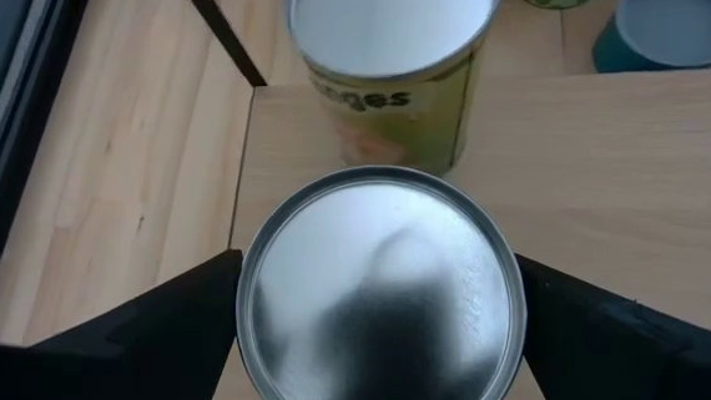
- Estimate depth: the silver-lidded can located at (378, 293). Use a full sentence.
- Seen from the camera, the silver-lidded can located at (378, 293) lies at a depth of 3.7 inches.
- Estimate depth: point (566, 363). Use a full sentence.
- Seen from the camera, point (566, 363) lies at a depth of 3.3 inches.
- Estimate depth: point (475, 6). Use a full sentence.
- Seen from the camera, point (475, 6) lies at a depth of 4.5 inches.
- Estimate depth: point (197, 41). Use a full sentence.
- Seen from the camera, point (197, 41) lies at a depth of 12.2 inches.
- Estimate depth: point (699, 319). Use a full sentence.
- Seen from the camera, point (699, 319) lies at a depth of 6.6 inches.
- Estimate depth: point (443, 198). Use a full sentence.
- Seen from the camera, point (443, 198) lies at a depth of 3.9 inches.
